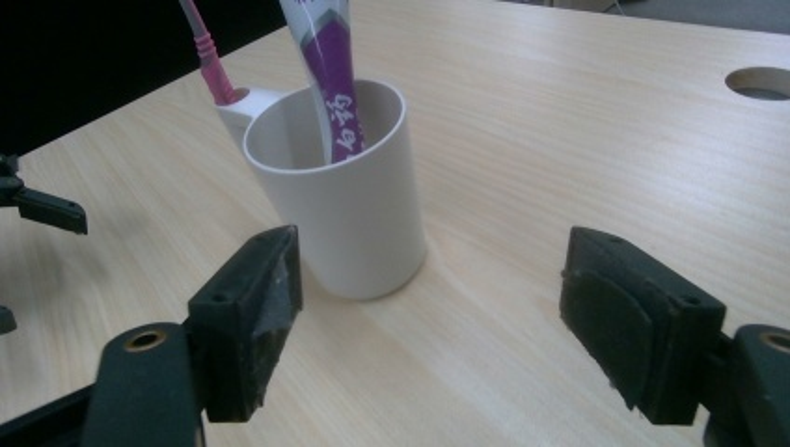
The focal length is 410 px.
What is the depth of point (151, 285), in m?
0.265
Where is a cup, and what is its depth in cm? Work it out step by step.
Location: (349, 202)
Endpoints: (280, 213), (408, 140)
Size in the image = √((408 - 280)² + (213 - 140)²) = 147 px
Physical size ≈ 6.6 cm
Depth = focal length · physical size / size in the image = 410 · 6.6 / 147 = 18.4 cm
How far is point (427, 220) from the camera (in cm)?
25.9
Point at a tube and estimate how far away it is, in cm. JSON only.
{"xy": [330, 75], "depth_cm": 17.4}
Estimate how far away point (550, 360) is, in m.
0.185
